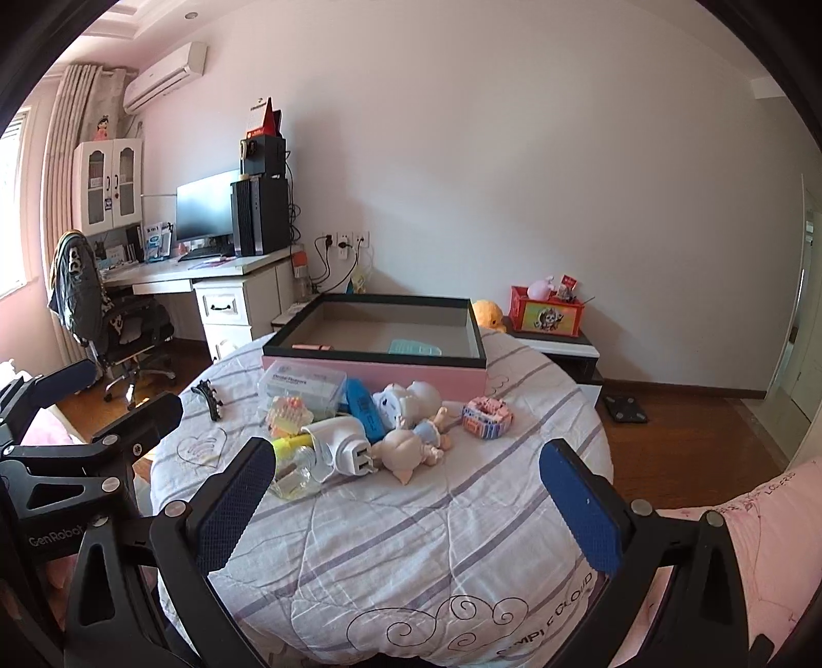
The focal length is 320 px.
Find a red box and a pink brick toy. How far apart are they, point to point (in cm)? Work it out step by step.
Red box: pixel (547, 313), depth ≈ 132.9 cm
Pink brick toy: pixel (488, 417), depth ≈ 31.4 cm
Gap across the image ≈ 60.9 cm
Depth gap = 132.9 − 31.4 = 101.5 cm
Straight-line distance = √(gap across the image² + depth gap²) = √(60.9² + 101.5²) = 118.4 cm
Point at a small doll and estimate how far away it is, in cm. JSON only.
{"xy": [411, 447], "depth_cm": 26.7}
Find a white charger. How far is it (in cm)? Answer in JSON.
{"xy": [339, 444], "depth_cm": 24.7}
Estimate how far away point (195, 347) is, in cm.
202.2
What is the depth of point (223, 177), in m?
1.304
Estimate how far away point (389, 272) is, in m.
1.576
